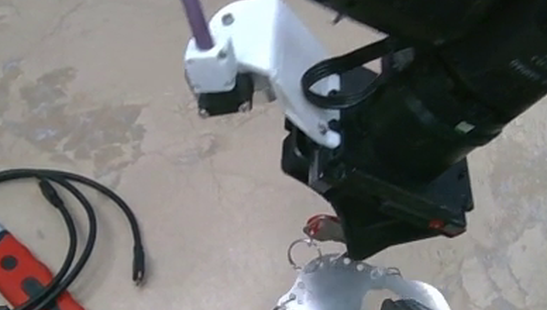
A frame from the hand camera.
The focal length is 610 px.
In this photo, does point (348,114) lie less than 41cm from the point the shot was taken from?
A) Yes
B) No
A
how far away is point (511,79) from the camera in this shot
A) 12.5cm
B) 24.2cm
B
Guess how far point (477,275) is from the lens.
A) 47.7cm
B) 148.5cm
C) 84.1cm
A
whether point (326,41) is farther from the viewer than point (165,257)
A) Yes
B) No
A
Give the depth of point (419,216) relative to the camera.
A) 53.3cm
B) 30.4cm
B
